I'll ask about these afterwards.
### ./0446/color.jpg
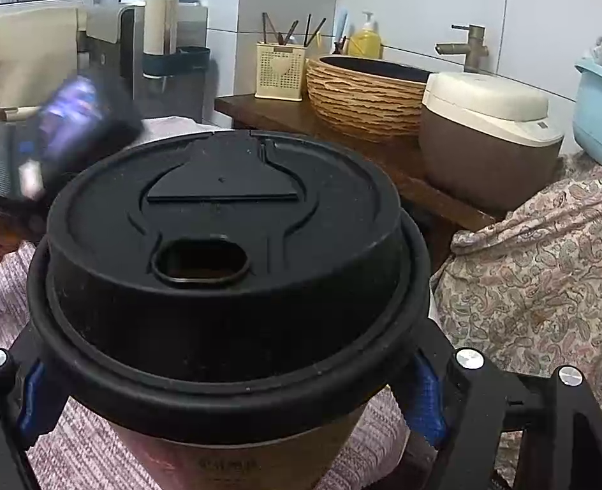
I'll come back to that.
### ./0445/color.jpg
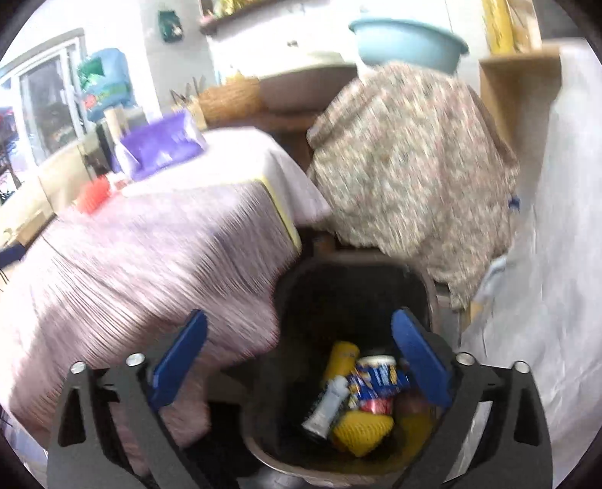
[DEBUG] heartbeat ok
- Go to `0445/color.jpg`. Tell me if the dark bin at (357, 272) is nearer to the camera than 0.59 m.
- yep
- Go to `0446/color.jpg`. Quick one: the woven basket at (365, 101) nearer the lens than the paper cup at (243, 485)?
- nope
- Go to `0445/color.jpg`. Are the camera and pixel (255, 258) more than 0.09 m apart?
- yep
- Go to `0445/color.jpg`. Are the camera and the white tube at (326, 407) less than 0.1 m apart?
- nope
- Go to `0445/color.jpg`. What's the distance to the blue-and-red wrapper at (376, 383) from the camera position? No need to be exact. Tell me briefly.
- About 0.36 m.
